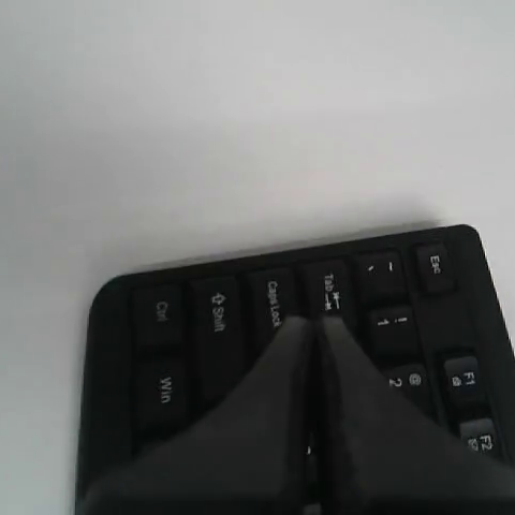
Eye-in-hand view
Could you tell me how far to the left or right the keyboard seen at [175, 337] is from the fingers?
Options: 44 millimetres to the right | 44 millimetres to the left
44 millimetres to the left
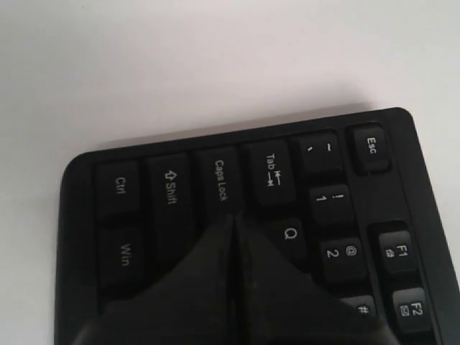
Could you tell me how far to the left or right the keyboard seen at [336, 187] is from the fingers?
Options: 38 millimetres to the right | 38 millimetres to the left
38 millimetres to the right
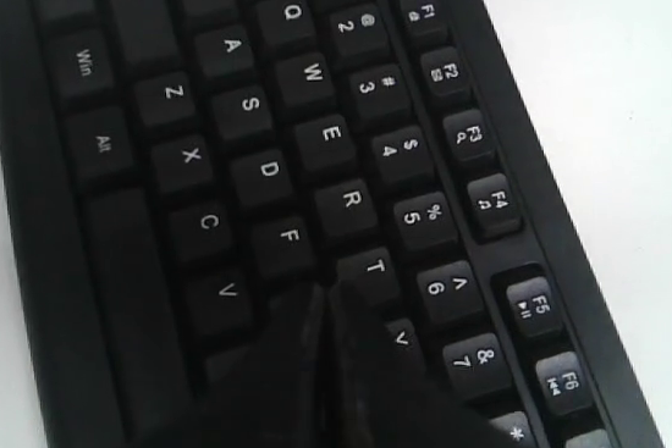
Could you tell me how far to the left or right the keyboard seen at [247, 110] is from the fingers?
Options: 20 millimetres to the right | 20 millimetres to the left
20 millimetres to the left
